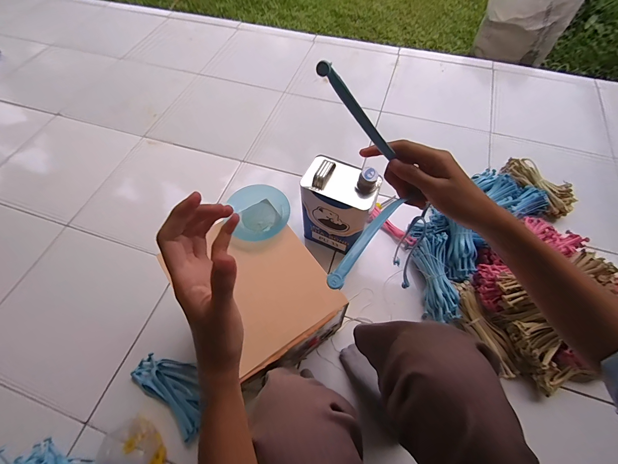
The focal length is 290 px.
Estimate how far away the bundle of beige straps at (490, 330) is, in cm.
68.5
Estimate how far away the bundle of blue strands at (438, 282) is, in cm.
74.0
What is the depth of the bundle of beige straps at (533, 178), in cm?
88.9
